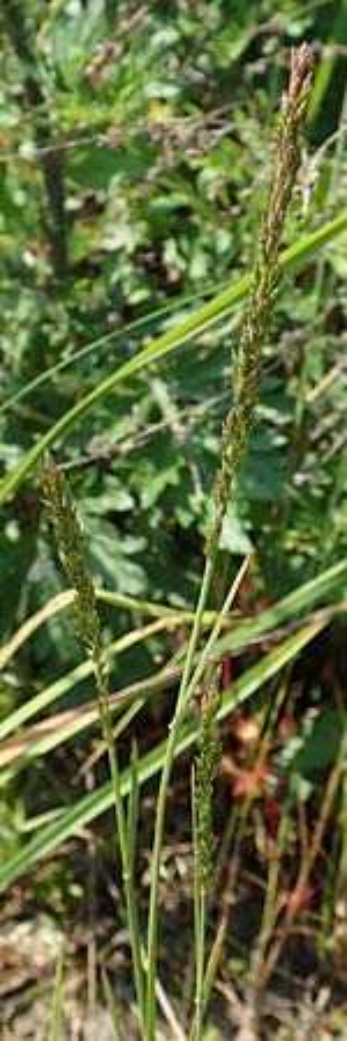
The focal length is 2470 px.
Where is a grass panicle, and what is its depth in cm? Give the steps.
Position in the image: (262, 290)
Edge pixels: (211, 558), (304, 45)
Size in pixels = sqrt((304 - 211)^2 + (558 - 45)^2) = 521 px
Physical size ≈ 15.0 cm
Distance from the camera = focal length * physical size / size in pixels = 2470 * 15.0 / 521 = 71.1 cm
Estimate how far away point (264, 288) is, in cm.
71.0
